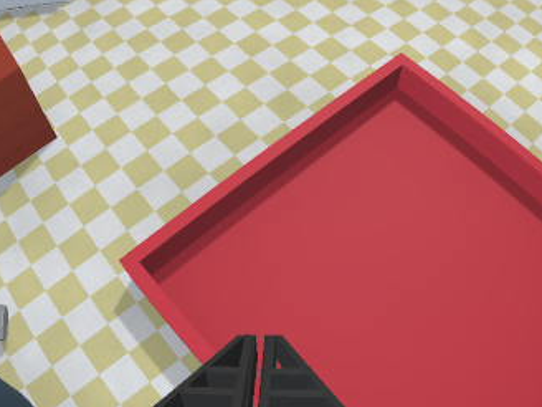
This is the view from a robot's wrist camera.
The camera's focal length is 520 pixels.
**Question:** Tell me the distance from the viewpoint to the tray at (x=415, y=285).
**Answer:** ~189 millimeters

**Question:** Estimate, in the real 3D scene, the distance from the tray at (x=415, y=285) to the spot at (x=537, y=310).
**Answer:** ~51 millimeters

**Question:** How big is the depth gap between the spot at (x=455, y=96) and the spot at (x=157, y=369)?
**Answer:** ~35 millimeters

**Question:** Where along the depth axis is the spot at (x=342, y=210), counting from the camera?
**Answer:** ~205 millimeters

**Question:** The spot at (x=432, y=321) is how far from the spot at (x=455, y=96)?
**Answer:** ~98 millimeters

